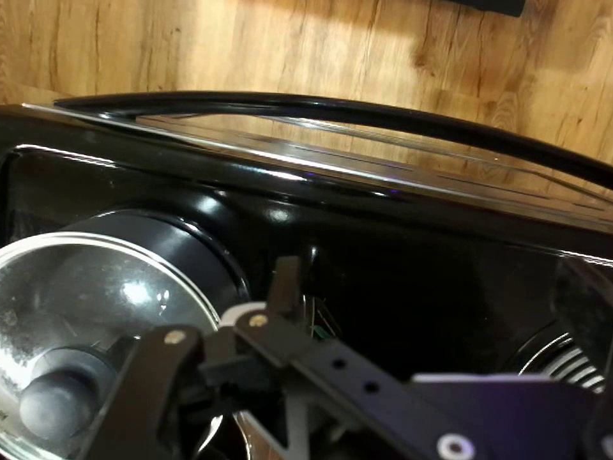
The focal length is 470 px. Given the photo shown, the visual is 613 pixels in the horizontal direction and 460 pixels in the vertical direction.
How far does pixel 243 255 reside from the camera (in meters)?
0.414

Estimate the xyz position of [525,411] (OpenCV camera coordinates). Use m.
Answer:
(0.041, 0.034, 0.084)

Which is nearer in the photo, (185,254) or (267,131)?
(185,254)

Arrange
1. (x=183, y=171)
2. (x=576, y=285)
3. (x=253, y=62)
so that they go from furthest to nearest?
(x=253, y=62) → (x=183, y=171) → (x=576, y=285)

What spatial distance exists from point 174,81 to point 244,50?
205 millimetres

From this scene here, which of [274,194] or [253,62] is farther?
[253,62]

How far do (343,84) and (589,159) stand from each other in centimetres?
87.4

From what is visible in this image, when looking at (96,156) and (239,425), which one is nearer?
(96,156)

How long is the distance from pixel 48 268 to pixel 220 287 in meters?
0.131

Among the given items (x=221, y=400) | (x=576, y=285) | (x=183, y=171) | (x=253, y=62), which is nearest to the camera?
(x=221, y=400)

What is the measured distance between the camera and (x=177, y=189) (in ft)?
1.310

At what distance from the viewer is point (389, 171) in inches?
17.19

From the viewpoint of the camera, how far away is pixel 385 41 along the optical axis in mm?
1199

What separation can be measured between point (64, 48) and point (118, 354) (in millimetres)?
1178

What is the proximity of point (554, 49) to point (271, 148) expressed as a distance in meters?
1.071

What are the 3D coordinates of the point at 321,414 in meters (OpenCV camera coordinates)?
(0.003, 0.039, 0.099)

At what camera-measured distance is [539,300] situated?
1.338 ft

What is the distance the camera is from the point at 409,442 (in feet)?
0.225

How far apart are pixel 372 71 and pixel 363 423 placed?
124.0 cm

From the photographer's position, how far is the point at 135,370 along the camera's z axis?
0.098m

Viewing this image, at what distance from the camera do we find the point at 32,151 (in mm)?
394

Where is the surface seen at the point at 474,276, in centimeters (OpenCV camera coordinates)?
(14.9, 4.1, 40.6)

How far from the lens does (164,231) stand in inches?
14.18
